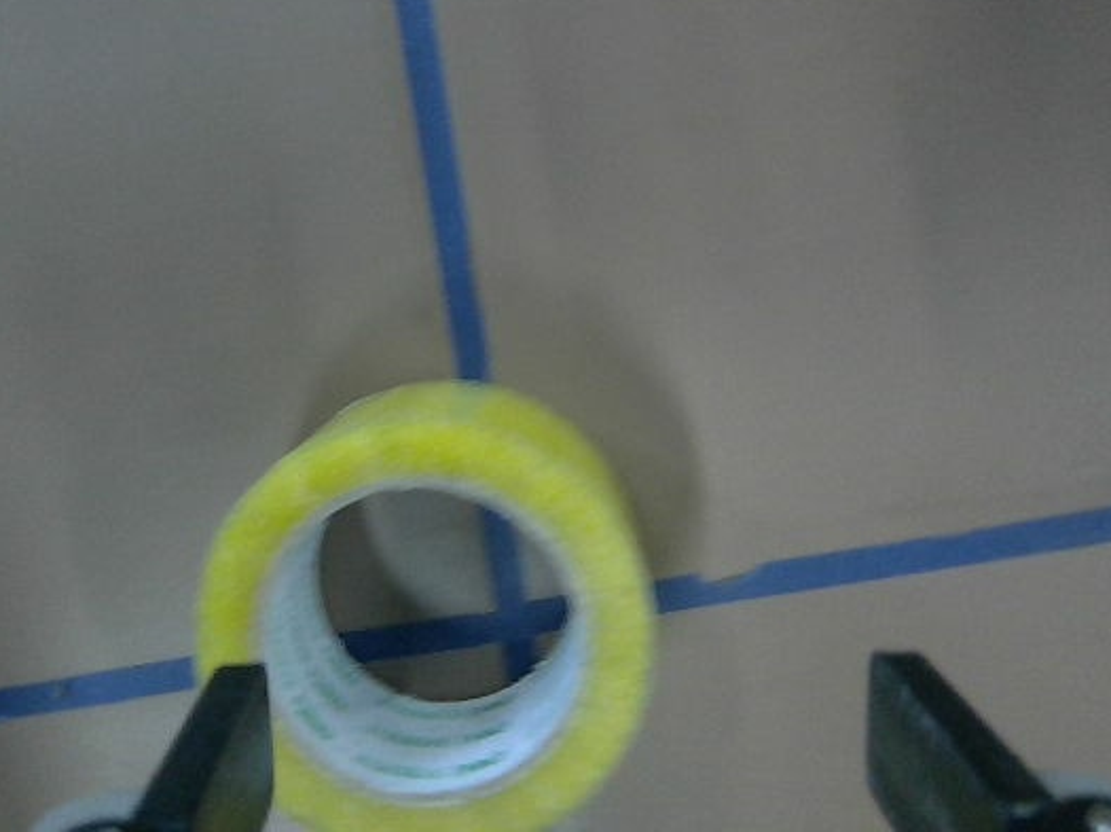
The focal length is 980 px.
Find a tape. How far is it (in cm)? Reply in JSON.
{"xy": [373, 758], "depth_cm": 25.6}
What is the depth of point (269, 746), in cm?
14.7
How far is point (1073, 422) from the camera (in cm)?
26.4
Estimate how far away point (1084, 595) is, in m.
0.269
